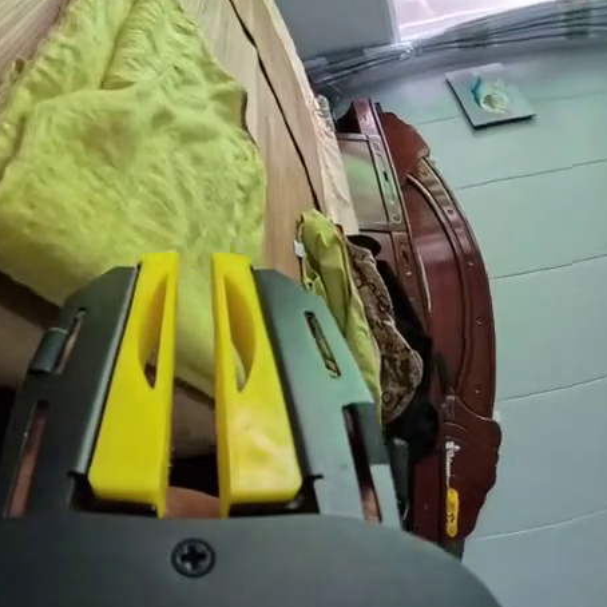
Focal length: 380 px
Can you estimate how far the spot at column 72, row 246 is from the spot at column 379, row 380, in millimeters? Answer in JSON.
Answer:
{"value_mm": 973}
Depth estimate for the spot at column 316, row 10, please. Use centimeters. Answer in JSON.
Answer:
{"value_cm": 217.5}
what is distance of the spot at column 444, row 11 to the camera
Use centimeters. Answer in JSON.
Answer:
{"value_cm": 237.8}
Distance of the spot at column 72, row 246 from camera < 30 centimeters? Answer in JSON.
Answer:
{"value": true}
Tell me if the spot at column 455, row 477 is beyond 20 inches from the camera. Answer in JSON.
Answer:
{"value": true}
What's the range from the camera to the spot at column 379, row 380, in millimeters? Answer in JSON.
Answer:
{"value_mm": 1038}
